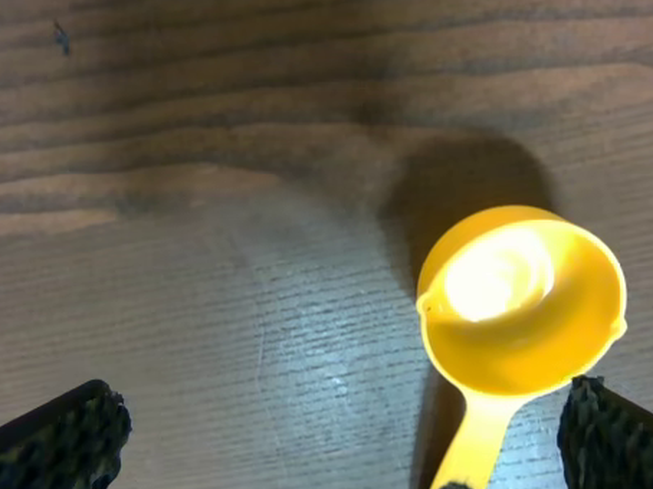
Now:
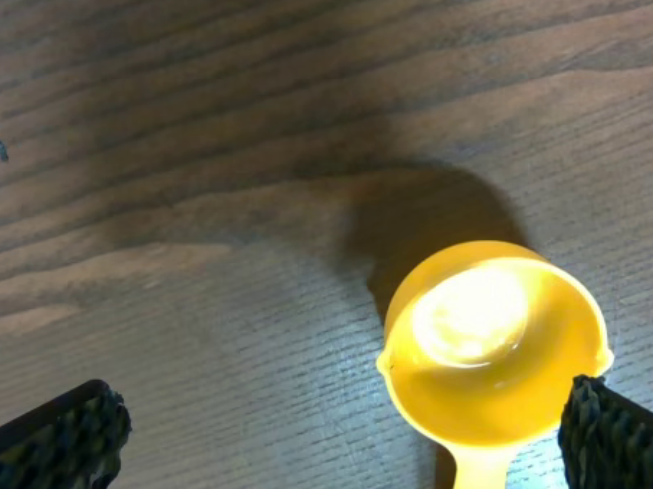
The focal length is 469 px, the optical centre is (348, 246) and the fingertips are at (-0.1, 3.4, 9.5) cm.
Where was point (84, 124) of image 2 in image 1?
[154, 31]
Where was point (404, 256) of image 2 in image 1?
[446, 212]
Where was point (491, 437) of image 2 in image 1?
[503, 388]
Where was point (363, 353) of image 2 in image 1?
[388, 300]
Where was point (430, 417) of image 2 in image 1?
[452, 363]
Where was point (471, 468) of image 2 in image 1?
[479, 414]
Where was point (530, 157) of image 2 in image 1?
[575, 138]
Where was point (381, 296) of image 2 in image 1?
[419, 246]
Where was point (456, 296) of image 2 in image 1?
[494, 253]
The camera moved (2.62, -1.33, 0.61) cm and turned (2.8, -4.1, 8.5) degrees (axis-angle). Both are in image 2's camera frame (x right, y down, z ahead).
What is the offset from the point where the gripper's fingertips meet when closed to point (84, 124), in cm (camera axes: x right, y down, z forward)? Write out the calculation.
In image 1: (154, 31)
Lens distortion: small
With the camera's turn undone = (154, 31) rotated by (-2.8, 4.1, -8.5) degrees = (169, 91)
Disparity in x = 169 − 84 = 85 px
Pixels from centre = 169 − 348 = -179 px
Depth = (focal length × move right − pixels from centre × move ahead) ÷ disparity = (469 × 2.62 − (-179) × 0.61) ÷ 85 = (1228.78 − (-109.19)) ÷ 85 = 1337.97 ÷ 85 = 15.7 cm
Right of the camera = (x − centre x) × depth ÷ focal length = (84 − 348) × 15.7 ÷ 469 = -8.8 cm
Down from the camera = (y − centre y) × depth ÷ focal length = (124 − 246) × 15.7 ÷ 469 = -4.1 cm
Offset = (right, down, depth) − fingertips = (-8.8, -4.1, 15.7) − (-0.1, 3.4, 9.5) = (-8.7, -7.5, 6.2) cm
Between the fingers? no
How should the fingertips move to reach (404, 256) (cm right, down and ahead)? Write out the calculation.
In image 1: (446, 212)
Lens distortion: small
With the camera's turn undone = (446, 212) rotated by (-2.8, 4.1, -8.5) degrees = (477, 218)
Disparity in x = 477 − 404 = 73 px
Pixels from centre = 477 − 348 = 129 px
Depth = (focal length × move right − pixels from centre × move ahead) ÷ disparity = (469 × 2.62 − 129 × 0.61) ÷ 73 = (1228.78 − 78.69) ÷ 73 = 1150.09 ÷ 73 = 15.8 cm
Right of the camera = (x − centre x) × depth ÷ focal length = (404 − 348) × 15.8 ÷ 469 = 1.9 cm
Down from the camera = (y − centre y) × depth ÷ focal length = (256 − 246) × 15.8 ÷ 469 = 0.3 cm
Offset = (right, down, depth) − fingertips = (1.9, 0.3, 15.8) − (-0.1, 3.4, 9.5) = (2.0, -3.1, 6.3) cm
Between the fingers? no
